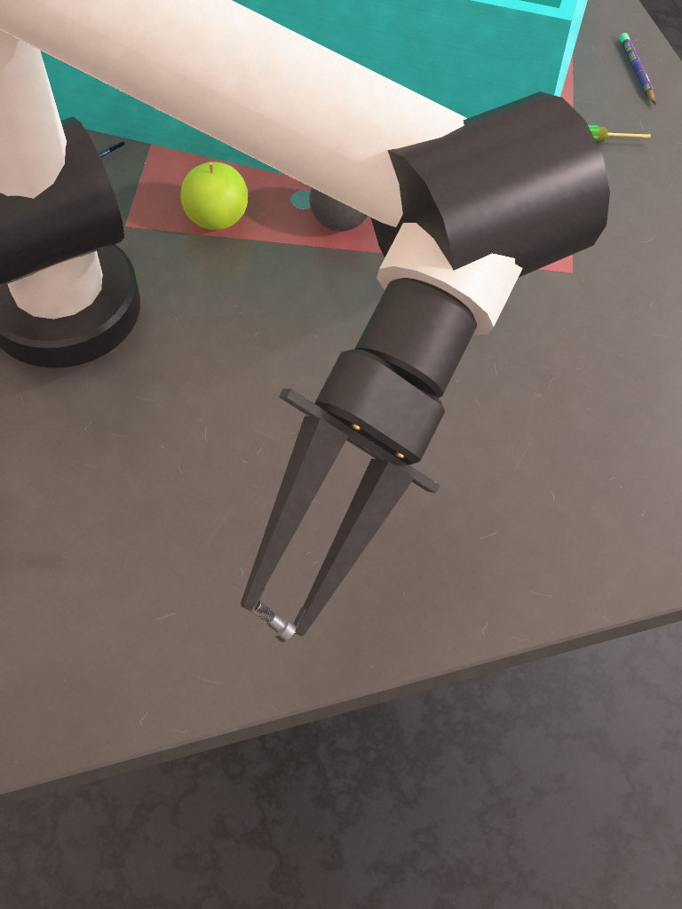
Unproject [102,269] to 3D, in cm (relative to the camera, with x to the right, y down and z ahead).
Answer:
(-20.3, -15.7, 88.5)

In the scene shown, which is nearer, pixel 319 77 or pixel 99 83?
pixel 319 77

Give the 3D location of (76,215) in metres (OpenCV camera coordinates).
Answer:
(-0.195, -0.177, 0.768)

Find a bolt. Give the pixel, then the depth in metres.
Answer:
(276, 623), 0.581 metres

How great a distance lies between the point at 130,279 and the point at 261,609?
1.335 ft

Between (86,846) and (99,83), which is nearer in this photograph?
(99,83)

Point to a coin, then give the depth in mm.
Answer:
(301,200), 979 mm

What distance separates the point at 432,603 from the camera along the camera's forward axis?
0.767 m

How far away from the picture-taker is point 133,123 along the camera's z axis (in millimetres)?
1003

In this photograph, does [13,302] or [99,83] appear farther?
[99,83]

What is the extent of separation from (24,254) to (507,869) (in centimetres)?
97.1

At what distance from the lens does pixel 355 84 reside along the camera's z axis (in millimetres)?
597

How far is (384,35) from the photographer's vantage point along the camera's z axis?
33.08 inches

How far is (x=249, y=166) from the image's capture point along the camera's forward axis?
39.55 inches

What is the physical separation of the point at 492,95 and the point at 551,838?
0.931 meters

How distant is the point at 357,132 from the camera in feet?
1.943

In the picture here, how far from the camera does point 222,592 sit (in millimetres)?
768

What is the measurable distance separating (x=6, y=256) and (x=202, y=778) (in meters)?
0.831

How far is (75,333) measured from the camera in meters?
0.848
